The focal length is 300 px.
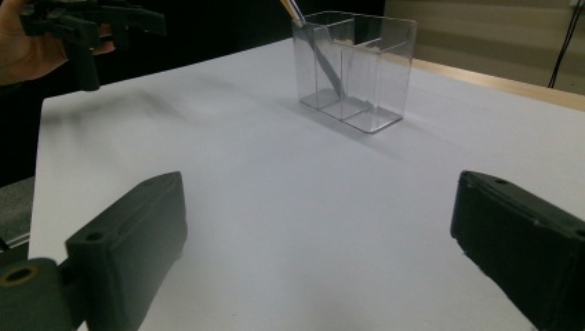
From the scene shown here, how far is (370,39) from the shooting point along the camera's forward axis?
326 mm

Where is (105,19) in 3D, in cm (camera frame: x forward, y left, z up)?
(36.4, 22.8, 17.8)

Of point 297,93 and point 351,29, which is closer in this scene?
point 351,29

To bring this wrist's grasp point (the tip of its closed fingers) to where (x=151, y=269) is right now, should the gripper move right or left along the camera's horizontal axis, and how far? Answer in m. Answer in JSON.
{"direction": "left", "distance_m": 0.039}

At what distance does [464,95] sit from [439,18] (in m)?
1.220

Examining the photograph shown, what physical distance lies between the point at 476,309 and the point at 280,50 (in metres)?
0.551

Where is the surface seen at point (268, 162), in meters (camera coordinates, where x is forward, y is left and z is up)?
(0.287, 0.023, 0.003)

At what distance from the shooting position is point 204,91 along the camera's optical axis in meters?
0.449

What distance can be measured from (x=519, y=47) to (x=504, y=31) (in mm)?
88

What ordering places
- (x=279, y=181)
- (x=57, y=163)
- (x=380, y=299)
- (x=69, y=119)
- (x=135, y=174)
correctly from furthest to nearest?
1. (x=69, y=119)
2. (x=57, y=163)
3. (x=135, y=174)
4. (x=279, y=181)
5. (x=380, y=299)

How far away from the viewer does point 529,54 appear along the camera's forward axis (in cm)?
115.6

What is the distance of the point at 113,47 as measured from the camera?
0.392m

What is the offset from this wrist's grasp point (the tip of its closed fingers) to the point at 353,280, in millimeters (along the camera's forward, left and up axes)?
(66, -28, -63)

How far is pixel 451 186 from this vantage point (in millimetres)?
236

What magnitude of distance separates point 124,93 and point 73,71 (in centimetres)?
9.3

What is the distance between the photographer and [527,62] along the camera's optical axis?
1168mm

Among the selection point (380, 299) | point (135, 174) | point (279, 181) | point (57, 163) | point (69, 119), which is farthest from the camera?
point (69, 119)

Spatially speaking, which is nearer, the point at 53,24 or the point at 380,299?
the point at 380,299

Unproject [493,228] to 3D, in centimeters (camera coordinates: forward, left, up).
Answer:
(7.2, -4.9, -1.5)

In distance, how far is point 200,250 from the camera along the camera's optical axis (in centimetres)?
20.8

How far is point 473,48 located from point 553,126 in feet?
3.988

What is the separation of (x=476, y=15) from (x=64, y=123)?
1.467 m

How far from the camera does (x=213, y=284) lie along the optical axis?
185 mm

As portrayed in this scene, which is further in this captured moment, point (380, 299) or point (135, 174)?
point (135, 174)

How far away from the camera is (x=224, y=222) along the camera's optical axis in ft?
0.746

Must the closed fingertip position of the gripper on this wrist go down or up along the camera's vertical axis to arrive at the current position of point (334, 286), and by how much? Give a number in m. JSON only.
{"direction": "down", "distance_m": 0.065}

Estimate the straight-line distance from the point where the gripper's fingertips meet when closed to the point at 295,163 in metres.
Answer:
0.170
